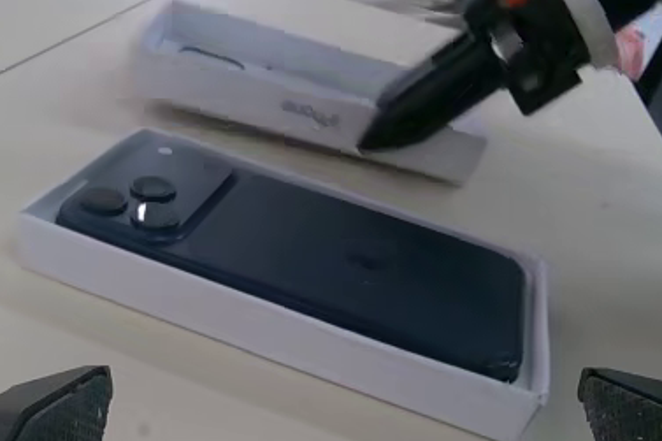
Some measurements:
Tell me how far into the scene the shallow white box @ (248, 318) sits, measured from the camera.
8.2 in
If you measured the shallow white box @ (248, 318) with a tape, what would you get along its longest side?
6.6 in
